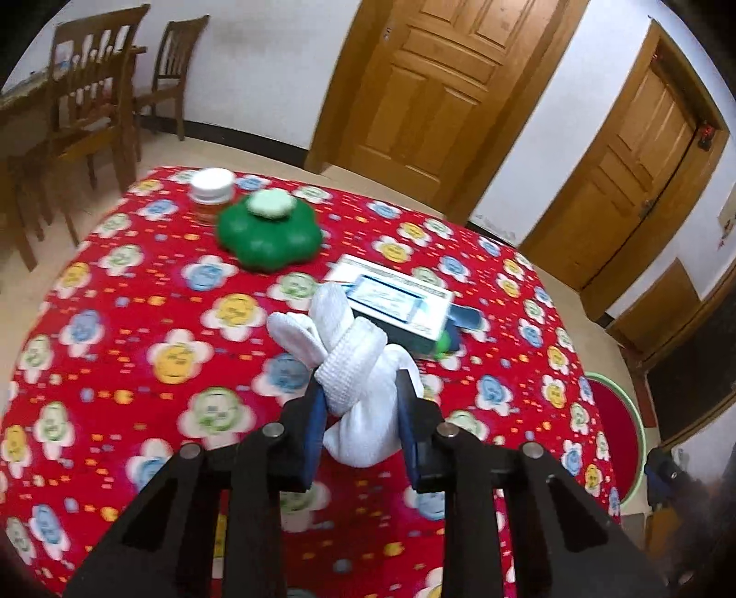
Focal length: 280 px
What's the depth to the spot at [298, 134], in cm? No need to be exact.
135 centimeters
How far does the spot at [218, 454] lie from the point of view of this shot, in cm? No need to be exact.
7 centimeters
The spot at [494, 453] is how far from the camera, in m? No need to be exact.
0.07 meters
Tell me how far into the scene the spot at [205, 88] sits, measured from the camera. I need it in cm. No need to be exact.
117 centimeters
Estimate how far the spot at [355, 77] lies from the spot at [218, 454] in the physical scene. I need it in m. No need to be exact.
1.68 meters
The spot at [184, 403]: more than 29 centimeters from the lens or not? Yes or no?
no
